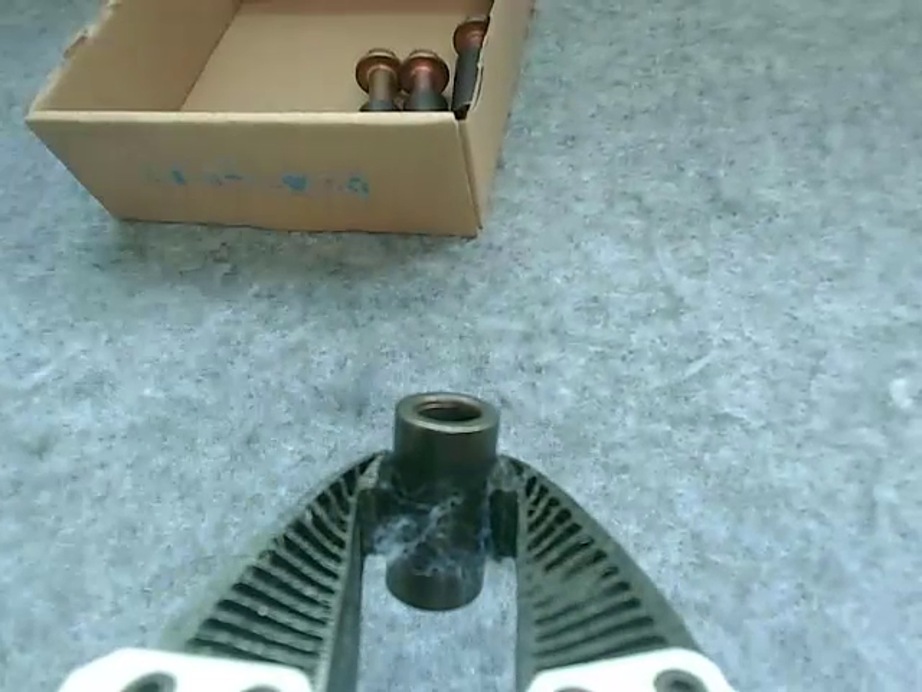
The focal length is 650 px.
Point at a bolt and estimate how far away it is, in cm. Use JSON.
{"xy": [424, 71], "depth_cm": 26.0}
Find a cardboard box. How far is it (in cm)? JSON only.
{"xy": [183, 118], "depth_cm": 20.8}
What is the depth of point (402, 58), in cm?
28.8
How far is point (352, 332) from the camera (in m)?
0.219
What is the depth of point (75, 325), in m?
0.238
